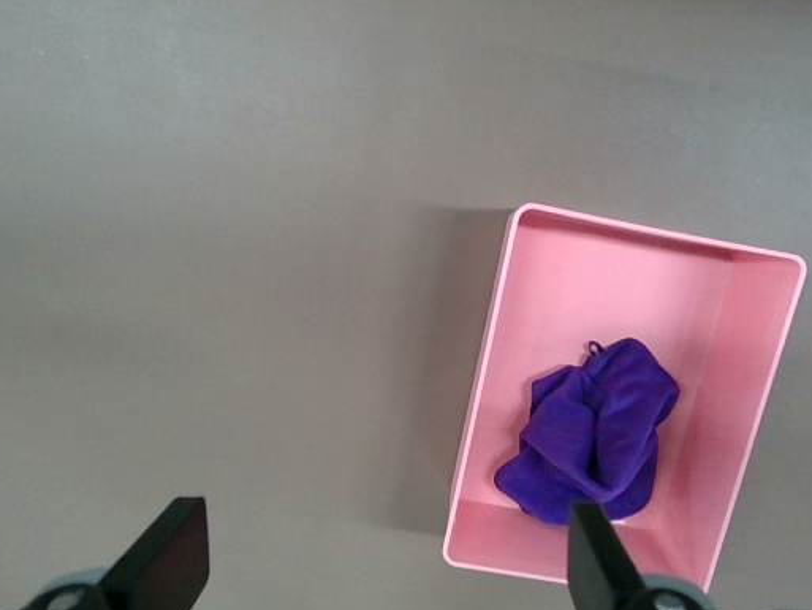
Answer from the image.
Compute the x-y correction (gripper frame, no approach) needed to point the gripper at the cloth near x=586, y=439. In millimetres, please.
156 right, then 125 down
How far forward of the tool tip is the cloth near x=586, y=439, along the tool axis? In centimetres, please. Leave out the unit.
39.2
